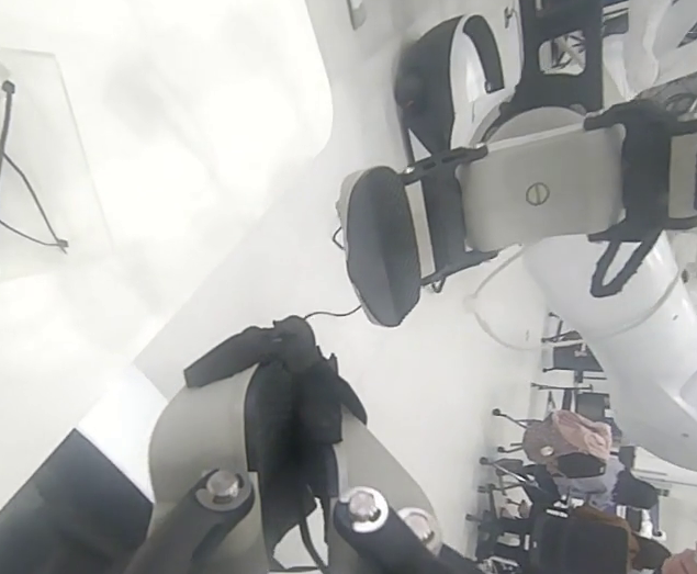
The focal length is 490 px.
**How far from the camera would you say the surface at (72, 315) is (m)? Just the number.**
0.273

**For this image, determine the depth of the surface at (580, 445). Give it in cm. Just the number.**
364.1

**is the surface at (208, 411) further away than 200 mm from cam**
No.

